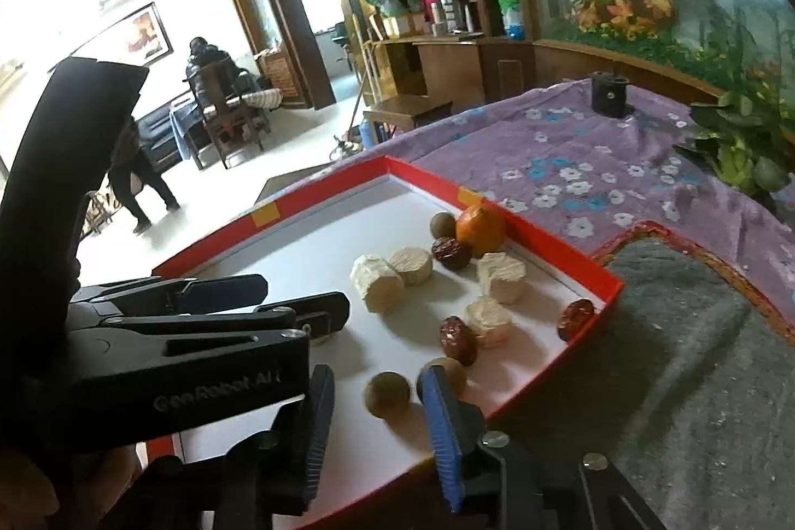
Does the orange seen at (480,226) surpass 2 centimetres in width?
Yes

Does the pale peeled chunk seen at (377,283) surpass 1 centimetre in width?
Yes

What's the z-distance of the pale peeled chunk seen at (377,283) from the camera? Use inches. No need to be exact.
Approx. 7 inches

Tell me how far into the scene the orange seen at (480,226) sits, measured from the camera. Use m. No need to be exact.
Approx. 0.20 metres

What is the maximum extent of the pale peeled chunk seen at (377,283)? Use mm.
Approx. 37 millimetres

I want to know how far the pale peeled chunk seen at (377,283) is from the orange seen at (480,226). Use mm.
Approx. 77 millimetres

